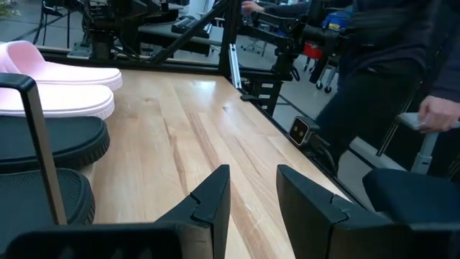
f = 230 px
[request] How far does the arm still need to advance before the fingertips are even with the pink slide at pixel (23, 61)?
[reply] 27 cm
[request] For pointing straight at the pink slide at pixel (23, 61), is the needed shift up or down in the camera frame?
[reply] up
[request] Which way must you shift to be aligned with the pink slide at pixel (23, 61): left or right?
[reply] left
